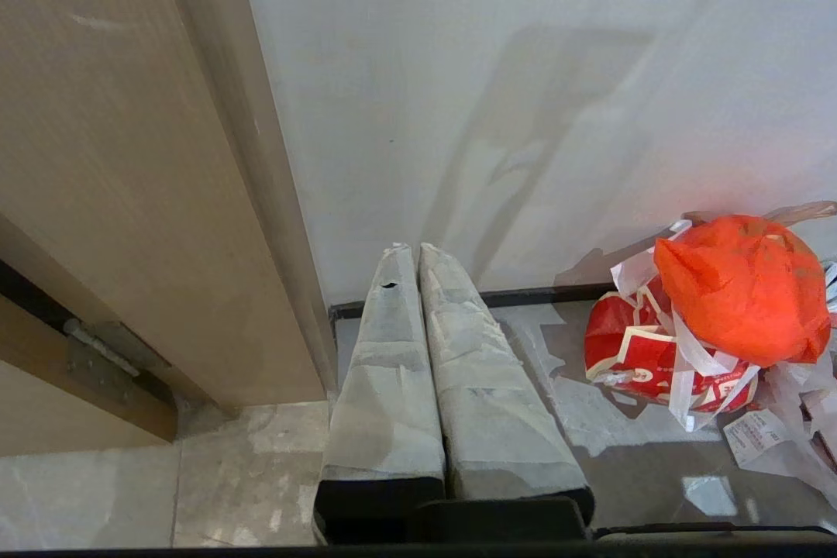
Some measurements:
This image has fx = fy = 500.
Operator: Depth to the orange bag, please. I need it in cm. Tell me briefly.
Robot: Measured from the camera, the orange bag is 59.8 cm away.
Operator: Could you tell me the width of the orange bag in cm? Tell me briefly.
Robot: For the orange bag, the width is 18.7 cm.
